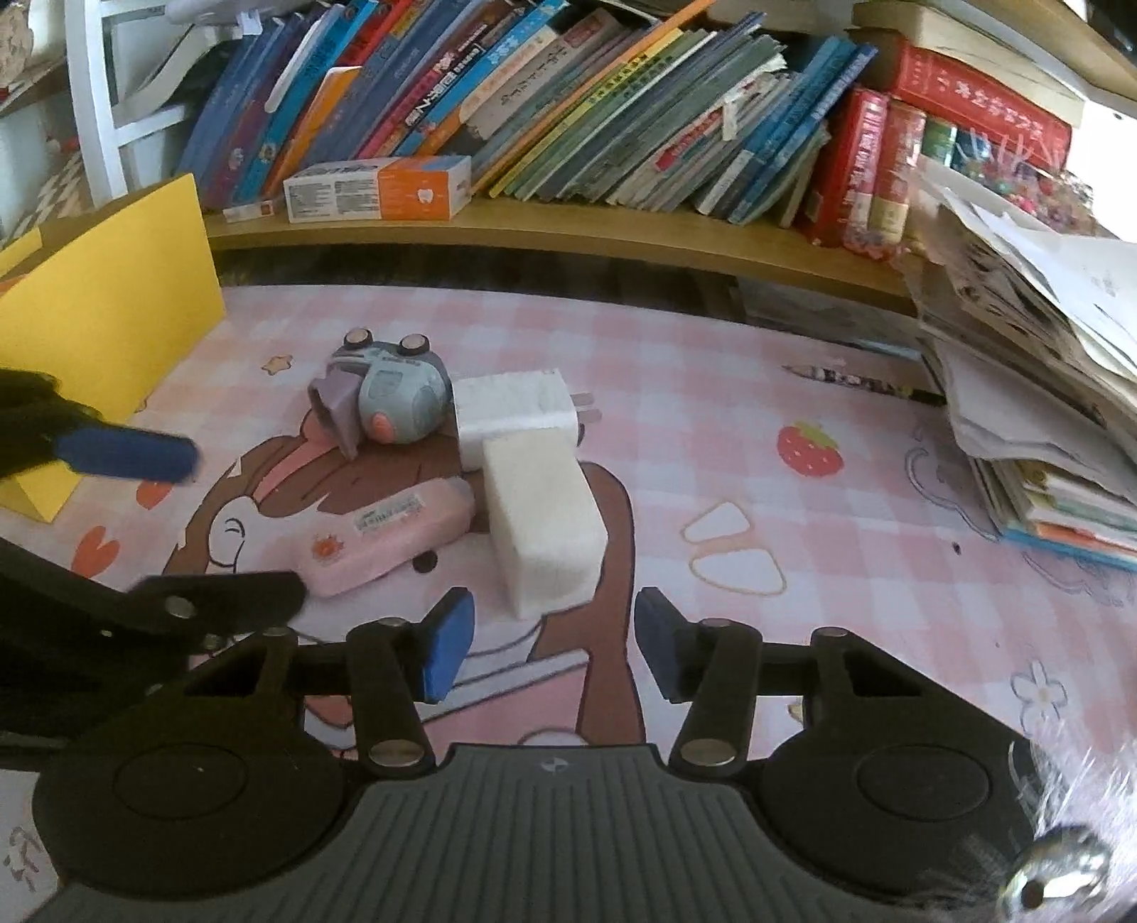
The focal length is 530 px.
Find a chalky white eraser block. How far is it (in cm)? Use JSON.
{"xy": [546, 524], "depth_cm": 16.2}
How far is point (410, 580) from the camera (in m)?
0.192
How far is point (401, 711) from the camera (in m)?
0.063
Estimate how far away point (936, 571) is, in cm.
19.6
